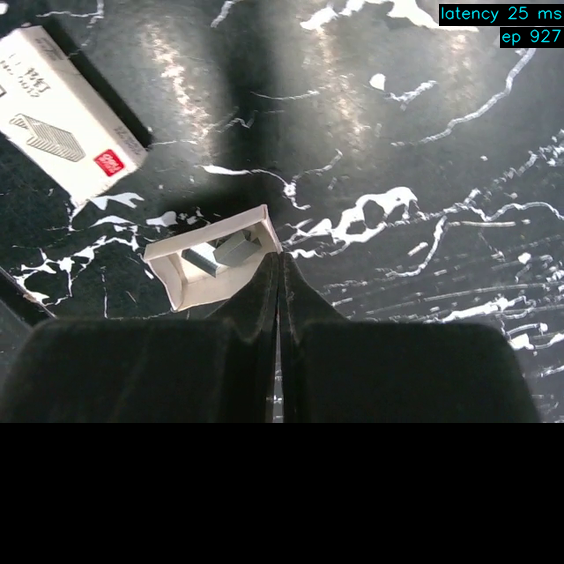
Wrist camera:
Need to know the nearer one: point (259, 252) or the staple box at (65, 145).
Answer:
the staple box at (65, 145)
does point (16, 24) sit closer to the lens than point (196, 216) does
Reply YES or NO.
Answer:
YES
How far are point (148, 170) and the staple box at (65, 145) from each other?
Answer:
1.3 inches
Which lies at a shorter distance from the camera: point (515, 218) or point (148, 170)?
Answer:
point (148, 170)
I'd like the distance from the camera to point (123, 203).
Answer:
6.1 inches
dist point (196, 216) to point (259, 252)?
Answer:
1.4 inches
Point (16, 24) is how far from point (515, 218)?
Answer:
9.0 inches
